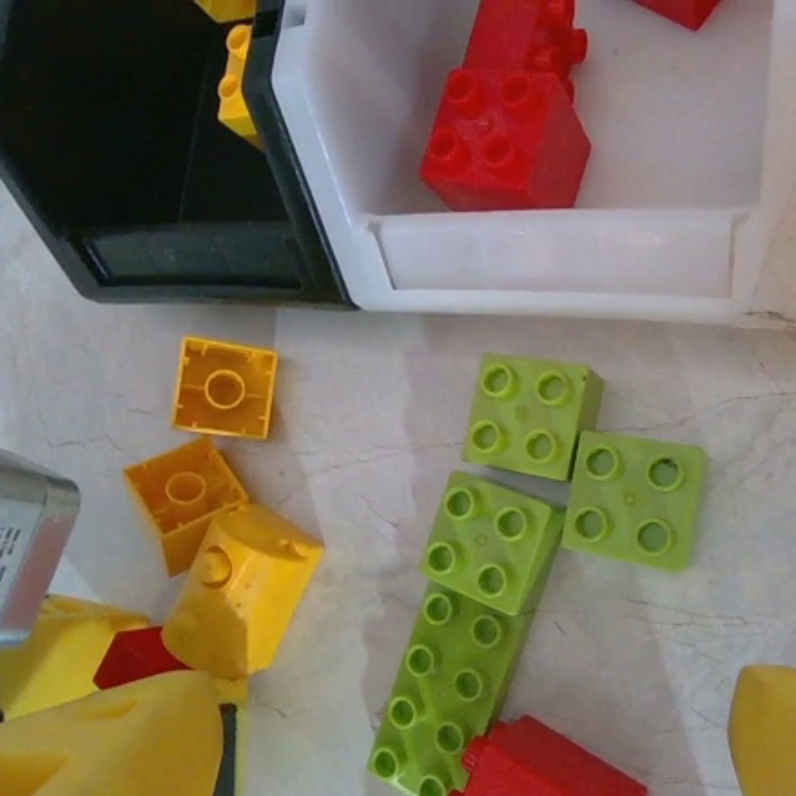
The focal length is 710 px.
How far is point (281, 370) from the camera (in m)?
0.257
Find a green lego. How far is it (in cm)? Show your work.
Pixel: (532, 408)
Opposite edges: (474, 402), (589, 427)
Size in pixels = √((589 - 474)² + (427 - 402)²) = 118 px
True size ≈ 3.3 cm
Distance = focal length × true size / size in pixels = 710 × 3.3 / 118 = 19.9 cm
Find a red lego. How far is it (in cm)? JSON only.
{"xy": [508, 144], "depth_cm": 18.1}
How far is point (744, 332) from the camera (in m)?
0.193
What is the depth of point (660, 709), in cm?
19.0
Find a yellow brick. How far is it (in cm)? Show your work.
Pixel: (254, 566)
Opposite edges: (192, 571), (290, 617)
Size in pixels = √((290 - 192)² + (617 - 571)²) = 108 px
True size ≈ 3.5 cm
Distance = focal length × true size / size in pixels = 710 × 3.5 / 108 = 23.0 cm
